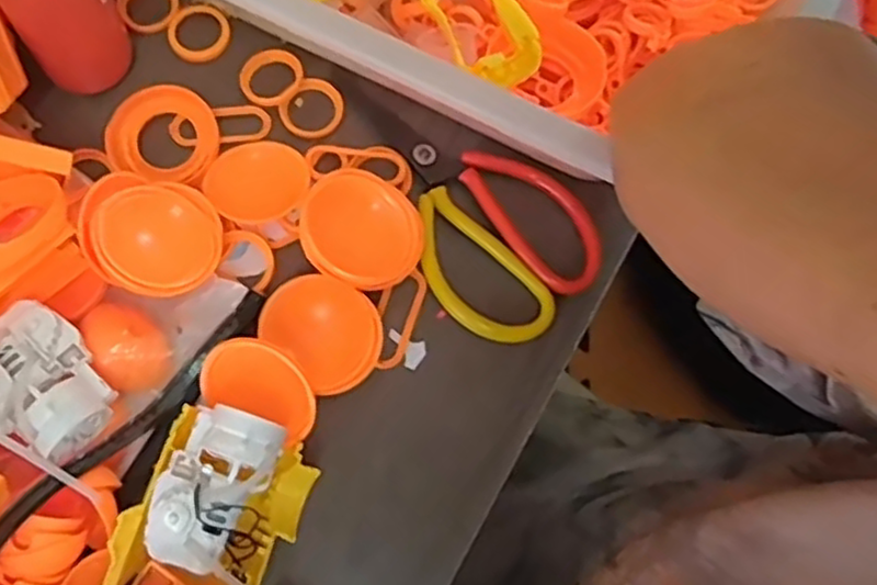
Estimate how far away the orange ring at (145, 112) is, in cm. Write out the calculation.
Endpoints: (104, 133), (220, 133)
Physical size ≈ 6.3 cm
Size in the image = 220 − 104 = 116 px
Focal length ≈ 750 px
Depth = focal length × physical size ÷ size in the image = 750 × 6.3 ÷ 116 = 40.7 cm
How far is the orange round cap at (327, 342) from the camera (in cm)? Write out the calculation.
Endpoints: (279, 286), (370, 374)
Physical size ≈ 6.1 cm
Size in the image = √((370 − 279)² + (374 − 286)²) = 127 px
Depth = focal length × physical size ÷ size in the image = 750 × 6.1 ÷ 127 = 36.0 cm
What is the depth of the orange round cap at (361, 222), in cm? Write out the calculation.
Endpoints: (298, 229), (423, 229)
Physical size ≈ 6.2 cm
Size in the image = 423 − 298 = 125 px
Depth = focal length × physical size ÷ size in the image = 750 × 6.2 ÷ 125 = 37.2 cm
